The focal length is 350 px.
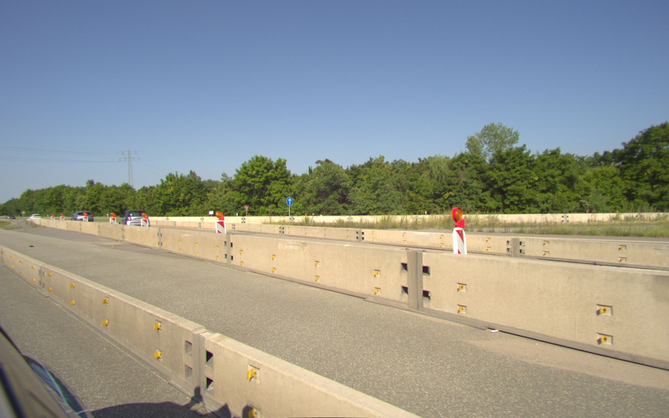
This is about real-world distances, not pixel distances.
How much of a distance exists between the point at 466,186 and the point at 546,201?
8952 millimetres

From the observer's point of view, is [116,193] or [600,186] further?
[116,193]

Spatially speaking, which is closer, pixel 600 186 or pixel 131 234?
pixel 131 234

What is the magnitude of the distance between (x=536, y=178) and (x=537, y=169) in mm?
1586

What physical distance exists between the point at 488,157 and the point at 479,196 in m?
10.3

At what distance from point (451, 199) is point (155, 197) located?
50.3 meters

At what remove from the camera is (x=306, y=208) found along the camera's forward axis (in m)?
46.0

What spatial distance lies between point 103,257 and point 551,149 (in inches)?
1842

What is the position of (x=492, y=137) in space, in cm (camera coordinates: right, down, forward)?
(2065, -868, 4410)

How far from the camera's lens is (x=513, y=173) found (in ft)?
126

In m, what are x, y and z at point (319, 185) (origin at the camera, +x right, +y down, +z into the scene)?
(-1.22, -2.59, 42.36)

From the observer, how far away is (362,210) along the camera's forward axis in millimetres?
41382

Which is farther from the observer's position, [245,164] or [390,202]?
[245,164]

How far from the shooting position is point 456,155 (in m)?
50.0

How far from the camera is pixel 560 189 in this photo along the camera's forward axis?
132ft

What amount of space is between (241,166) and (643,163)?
49.9 metres

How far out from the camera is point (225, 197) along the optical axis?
53115mm

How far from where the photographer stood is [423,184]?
4420 cm

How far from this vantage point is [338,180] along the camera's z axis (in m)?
42.3

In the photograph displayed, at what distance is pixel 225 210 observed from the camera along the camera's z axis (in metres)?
51.9

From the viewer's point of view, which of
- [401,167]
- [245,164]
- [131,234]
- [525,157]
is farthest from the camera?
[401,167]

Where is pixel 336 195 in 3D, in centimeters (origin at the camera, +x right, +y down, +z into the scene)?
(87, -151, 4294)

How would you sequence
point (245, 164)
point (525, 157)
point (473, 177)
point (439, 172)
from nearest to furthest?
point (525, 157), point (473, 177), point (439, 172), point (245, 164)
